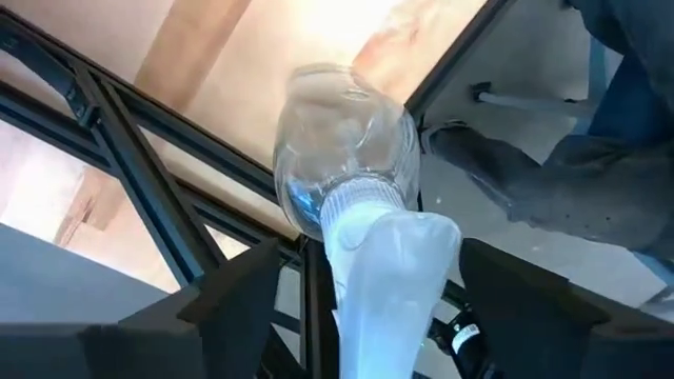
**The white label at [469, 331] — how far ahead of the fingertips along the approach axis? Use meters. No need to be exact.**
0.23 meters

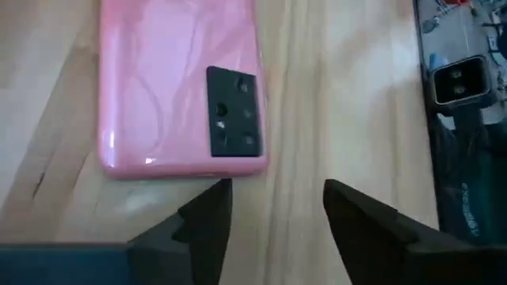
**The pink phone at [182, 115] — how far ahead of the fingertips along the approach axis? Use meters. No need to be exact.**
0.01 meters

